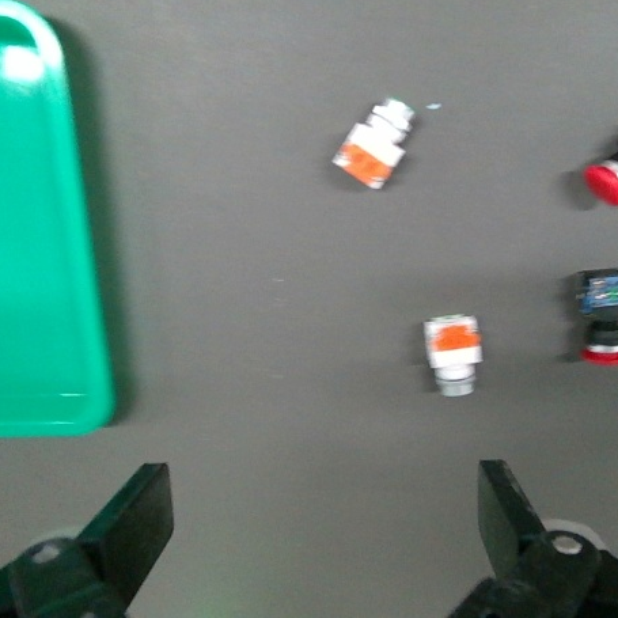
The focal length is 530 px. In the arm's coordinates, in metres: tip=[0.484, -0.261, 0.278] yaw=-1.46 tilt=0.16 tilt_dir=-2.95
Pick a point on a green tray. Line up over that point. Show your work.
Green tray: at (3, 209)
Spot straight below the gripper: (342, 289)
Offset right in the image: about -0.267 m
Offset up in the image: about 0.073 m
Image right, in the arm's axes = (cos(yaw), sin(yaw)) = (cos(-1.46), sin(-1.46)) = (0.111, -0.994)
Image up, in the arm's axes = (-sin(yaw), cos(yaw)) = (0.994, 0.111)
Move = offset right * image right + offset up * image up = -0.267 * (0.111, -0.994) + 0.073 * (0.994, 0.111) = (0.043, 0.274) m
Goal = tip + move = (0.484, -0.261) + (0.043, 0.274) = (0.527, 0.013) m
Distance to move = sqrt(0.043^2 + 0.274^2) = 0.277 m
Already lined up (within 0.02 m)? 0.277 >= 0.02, so no
